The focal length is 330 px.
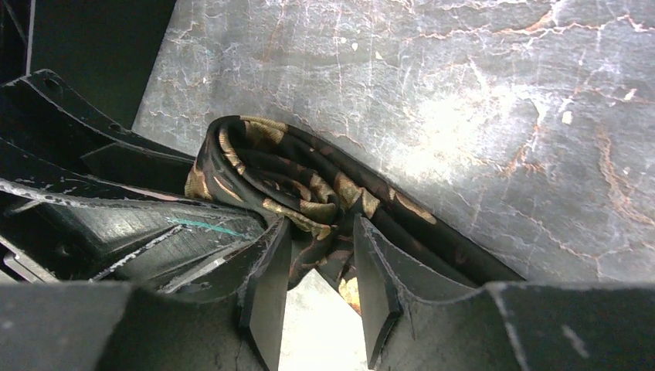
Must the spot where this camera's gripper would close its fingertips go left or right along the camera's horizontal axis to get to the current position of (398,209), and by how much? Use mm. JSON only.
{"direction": "right", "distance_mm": 34}

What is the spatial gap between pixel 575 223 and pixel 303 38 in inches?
5.63

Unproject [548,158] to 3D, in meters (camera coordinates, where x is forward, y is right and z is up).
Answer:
(0.115, 0.077, 0.010)

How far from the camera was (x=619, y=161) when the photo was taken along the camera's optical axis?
103mm

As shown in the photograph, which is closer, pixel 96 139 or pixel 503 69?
pixel 503 69

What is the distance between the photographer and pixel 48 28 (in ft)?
0.662

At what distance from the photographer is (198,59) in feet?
0.749

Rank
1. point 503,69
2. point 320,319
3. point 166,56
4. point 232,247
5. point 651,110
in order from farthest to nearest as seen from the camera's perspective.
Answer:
point 166,56 > point 320,319 > point 232,247 > point 503,69 > point 651,110

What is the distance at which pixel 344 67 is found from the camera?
15.8 cm

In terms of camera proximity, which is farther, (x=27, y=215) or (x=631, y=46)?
(x=27, y=215)

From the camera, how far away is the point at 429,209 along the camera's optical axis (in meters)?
0.144

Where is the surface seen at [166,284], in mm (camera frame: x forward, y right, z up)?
(153, -73, -45)

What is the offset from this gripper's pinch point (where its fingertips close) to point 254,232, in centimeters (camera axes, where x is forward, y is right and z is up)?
(0.3, -3.1, -0.4)

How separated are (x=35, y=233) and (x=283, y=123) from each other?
113 mm

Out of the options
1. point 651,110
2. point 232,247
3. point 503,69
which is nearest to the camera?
point 651,110

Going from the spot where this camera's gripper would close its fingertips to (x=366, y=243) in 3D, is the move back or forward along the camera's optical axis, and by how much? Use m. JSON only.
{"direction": "back", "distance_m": 0.035}

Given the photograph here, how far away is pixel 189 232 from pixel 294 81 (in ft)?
0.307

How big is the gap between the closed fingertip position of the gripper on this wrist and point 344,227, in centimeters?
1.2

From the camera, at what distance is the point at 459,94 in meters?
0.129

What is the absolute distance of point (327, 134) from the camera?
0.560 ft

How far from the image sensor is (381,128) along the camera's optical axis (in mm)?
152

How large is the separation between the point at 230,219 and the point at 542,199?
12.3 centimetres

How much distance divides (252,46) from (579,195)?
0.571 ft

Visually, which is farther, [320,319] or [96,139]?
[320,319]

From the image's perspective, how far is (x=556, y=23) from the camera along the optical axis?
0.352 feet

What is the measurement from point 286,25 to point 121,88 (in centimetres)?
16.9

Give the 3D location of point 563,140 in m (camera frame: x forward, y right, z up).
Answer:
(0.111, 0.080, 0.016)
